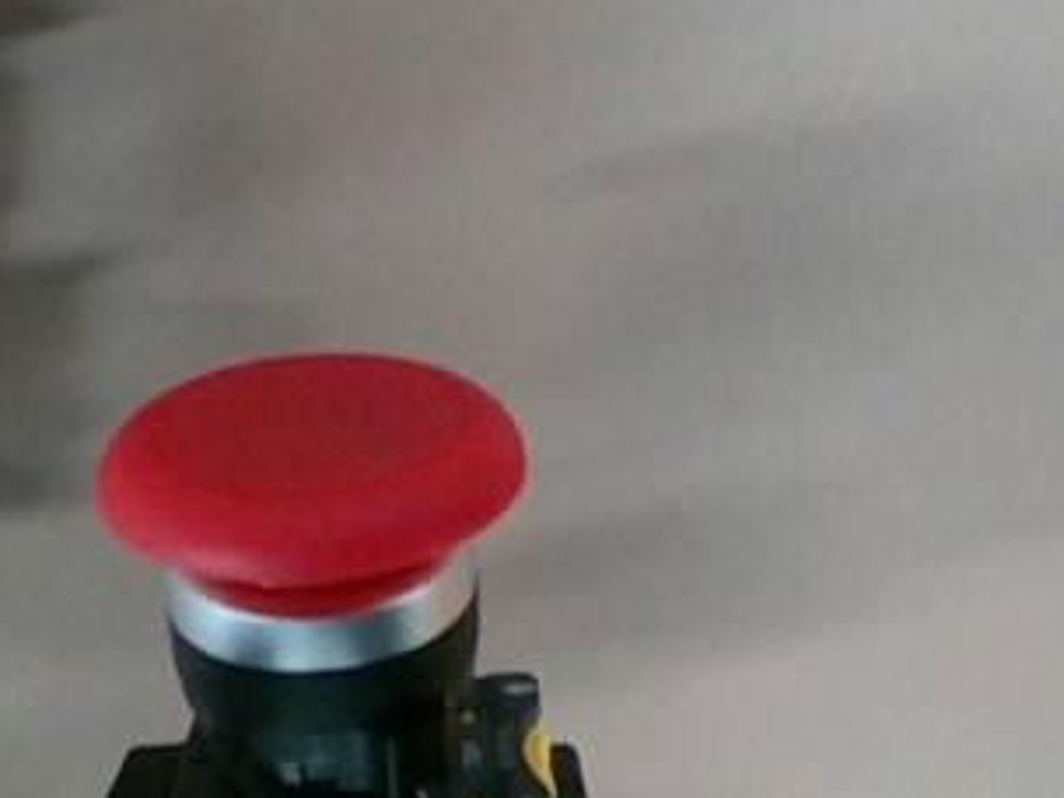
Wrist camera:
Query: Before I pick it up, is the red button near <295, 481> wider than 20mm?
Result: yes
Query: what depth is the red button near <295, 481> at
Result: around 122mm
